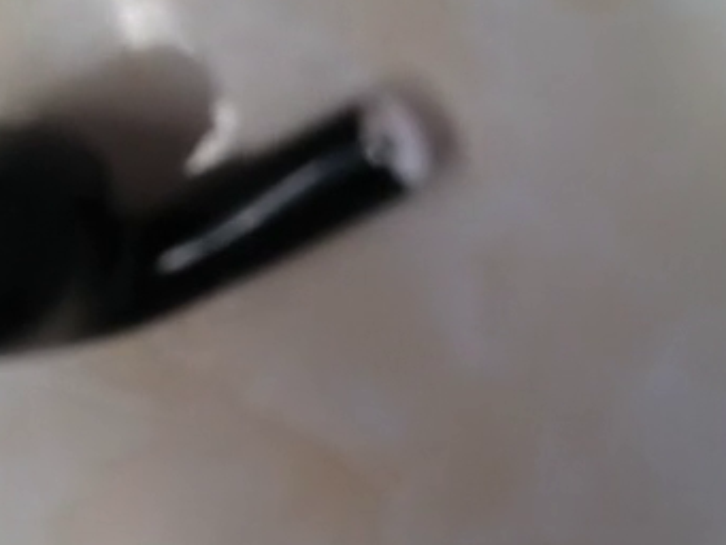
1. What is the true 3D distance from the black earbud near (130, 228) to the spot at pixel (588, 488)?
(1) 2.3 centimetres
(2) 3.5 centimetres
(2)
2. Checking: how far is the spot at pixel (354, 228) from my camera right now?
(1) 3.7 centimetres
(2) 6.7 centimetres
(2)
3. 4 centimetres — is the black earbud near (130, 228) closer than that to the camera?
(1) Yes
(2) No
(2)
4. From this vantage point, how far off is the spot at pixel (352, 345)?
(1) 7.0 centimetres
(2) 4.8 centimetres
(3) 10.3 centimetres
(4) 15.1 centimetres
(1)
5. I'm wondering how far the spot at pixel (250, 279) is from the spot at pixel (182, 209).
0.7 centimetres
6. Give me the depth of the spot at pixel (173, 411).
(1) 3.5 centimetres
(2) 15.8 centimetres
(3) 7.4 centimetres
(3)
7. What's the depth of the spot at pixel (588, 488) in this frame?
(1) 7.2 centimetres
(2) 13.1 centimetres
(1)
